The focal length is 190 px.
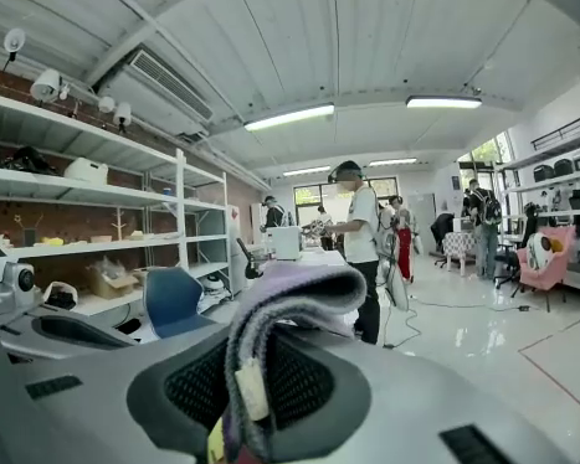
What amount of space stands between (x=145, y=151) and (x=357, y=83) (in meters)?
2.789

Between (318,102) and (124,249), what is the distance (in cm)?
328.8

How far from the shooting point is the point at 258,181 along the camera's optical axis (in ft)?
16.795

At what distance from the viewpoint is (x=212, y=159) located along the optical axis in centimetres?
330.1

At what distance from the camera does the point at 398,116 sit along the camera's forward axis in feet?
9.602

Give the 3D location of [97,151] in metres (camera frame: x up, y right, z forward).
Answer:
(0.756, -1.718, 1.070)

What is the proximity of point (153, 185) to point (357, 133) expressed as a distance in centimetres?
383.9

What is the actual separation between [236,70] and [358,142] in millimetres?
3112

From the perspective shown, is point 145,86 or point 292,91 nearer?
point 145,86

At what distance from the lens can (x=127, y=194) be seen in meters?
1.145

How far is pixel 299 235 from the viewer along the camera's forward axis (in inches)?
59.27

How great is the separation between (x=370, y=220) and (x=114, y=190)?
1957 millimetres

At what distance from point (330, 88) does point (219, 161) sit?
247.3 centimetres

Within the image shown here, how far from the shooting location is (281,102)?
250.6 centimetres

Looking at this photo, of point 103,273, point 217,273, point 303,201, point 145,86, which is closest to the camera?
point 103,273

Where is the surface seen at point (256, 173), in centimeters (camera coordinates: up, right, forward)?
(163.3, -89.0, 493.9)

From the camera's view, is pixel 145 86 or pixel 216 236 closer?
pixel 145 86

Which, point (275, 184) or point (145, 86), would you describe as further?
point (275, 184)

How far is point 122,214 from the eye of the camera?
158.0 cm

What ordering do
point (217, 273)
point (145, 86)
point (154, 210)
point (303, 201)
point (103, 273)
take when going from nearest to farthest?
point (103, 273) → point (145, 86) → point (154, 210) → point (217, 273) → point (303, 201)

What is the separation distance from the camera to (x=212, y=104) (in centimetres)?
227.2

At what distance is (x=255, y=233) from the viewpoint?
5.441m

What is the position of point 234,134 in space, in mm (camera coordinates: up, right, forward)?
(1855, -1000, 3162)
